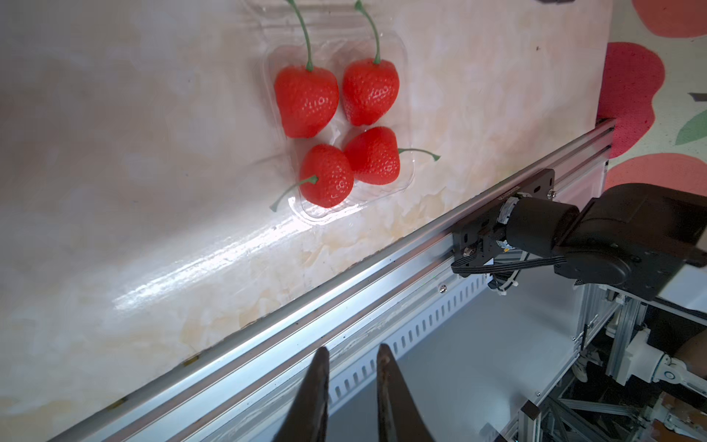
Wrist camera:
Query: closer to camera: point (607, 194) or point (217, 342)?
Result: point (217, 342)
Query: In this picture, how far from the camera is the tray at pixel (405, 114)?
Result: 21.3cm
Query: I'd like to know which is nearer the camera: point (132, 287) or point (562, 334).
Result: point (132, 287)
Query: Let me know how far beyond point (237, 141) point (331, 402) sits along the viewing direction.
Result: 9.7cm
